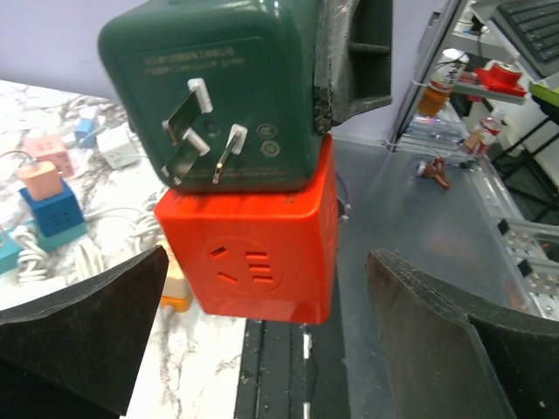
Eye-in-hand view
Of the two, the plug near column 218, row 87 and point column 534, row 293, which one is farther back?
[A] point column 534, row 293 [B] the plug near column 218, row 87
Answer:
A
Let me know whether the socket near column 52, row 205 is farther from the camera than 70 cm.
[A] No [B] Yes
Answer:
A
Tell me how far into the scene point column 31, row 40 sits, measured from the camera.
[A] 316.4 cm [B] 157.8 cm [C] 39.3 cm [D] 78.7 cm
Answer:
D
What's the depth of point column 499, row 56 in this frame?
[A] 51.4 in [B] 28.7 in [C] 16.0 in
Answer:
B
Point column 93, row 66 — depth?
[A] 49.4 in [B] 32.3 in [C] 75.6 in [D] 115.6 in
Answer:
B
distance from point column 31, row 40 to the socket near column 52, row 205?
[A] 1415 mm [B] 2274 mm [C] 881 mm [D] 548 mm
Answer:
D
